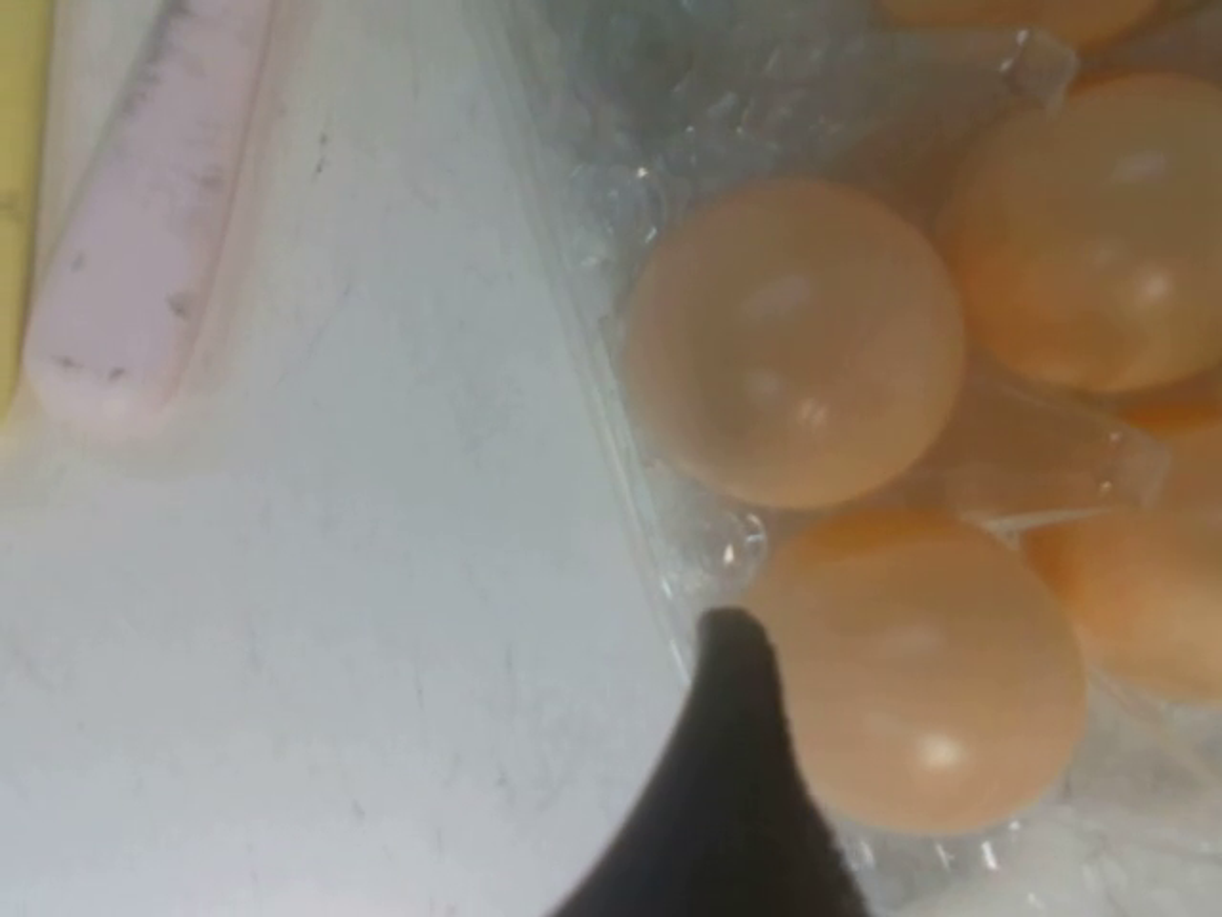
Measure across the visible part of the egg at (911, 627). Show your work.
True size ≈ 4.4 cm
Endpoints: (868, 508), (984, 828)
Size in the image = √((984 - 868)² + (828 - 508)²) = 340 px
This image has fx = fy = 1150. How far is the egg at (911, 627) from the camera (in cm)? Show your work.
Distance from the camera = focal length · true size / size in the image = 1150 · 4.4 / 340 = 14.9 cm
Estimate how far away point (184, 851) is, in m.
0.18
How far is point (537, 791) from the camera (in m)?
0.19
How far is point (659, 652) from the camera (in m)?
0.19
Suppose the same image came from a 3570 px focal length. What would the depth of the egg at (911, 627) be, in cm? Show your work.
Distance from the camera = focal length · true size / size in the image = 3570 · 4.4 / 340 = 46.2 cm
